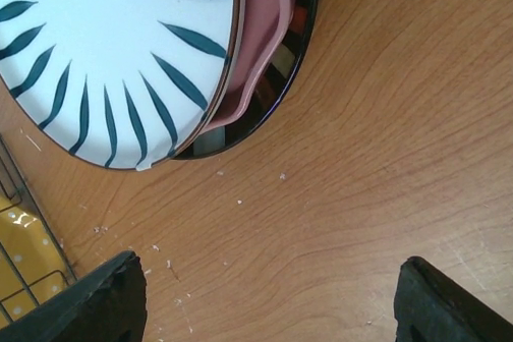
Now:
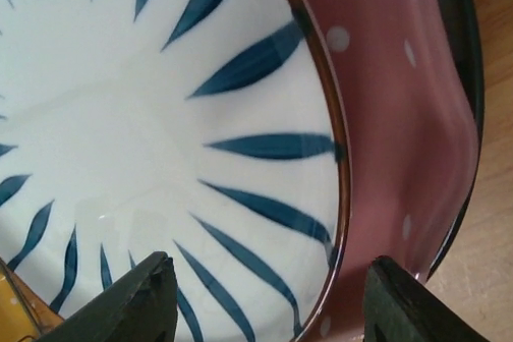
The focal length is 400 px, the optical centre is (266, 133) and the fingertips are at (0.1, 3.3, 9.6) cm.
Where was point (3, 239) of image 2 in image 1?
[36, 108]
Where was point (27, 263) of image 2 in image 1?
[53, 123]
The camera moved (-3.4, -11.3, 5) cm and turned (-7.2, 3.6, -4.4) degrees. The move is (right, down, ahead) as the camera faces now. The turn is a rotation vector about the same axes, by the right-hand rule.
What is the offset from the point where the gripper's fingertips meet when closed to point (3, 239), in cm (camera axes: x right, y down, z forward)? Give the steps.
In image 1: (36, 108)
Lens distortion: small
Corrected for the turn = (36, 108) rotated by (7.2, -3.6, 4.4) degrees = (1, 35)
Parallax in y = 35 - 239 = -204 px
Pixels from centre = 35 - 133 = -98 px
Depth = (focal length * move down - pixels from centre * move ahead) / parallax = (400 * (-11.3) - (-98) * 5) / (-204) = (-4520 - (-490)) / (-204) = -4030 / (-204) = 19.8 cm
Right of the camera ~ -13.2 cm
Down from the camera ~ 5.3 cm
From the fingertips = (right, down, depth) - fingertips = (-13.2, 5.3, 19.8) - (0.1, 3.3, 9.6) = (-13.3, 2.0, 10.2) cm
If I closed now, would that point be between the fingertips? no
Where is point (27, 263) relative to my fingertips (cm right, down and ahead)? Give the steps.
In image 1: (53, 123)
Lens distortion: small
Corrected for the turn = (53, 123) rotated by (7.2, -3.6, 4.4) degrees = (20, 53)
Parallax in y = 53 - 263 = -210 px
Pixels from centre = 53 - 133 = -80 px
Depth = (focal length * move down - pixels from centre * move ahead) / parallax = (400 * (-11.3) - (-80) * 5) / (-210) = (-4520 - (-400)) / (-210) = -4120 / (-210) = 19.6 cm
Right of the camera ~ -11.9 cm
Down from the camera ~ 6.4 cm
From the fingertips = (right, down, depth) - fingertips = (-11.9, 6.4, 19.6) - (0.1, 3.3, 9.6) = (-12.0, 3.1, 10.0) cm
If I closed now, would that point be between the fingertips? no
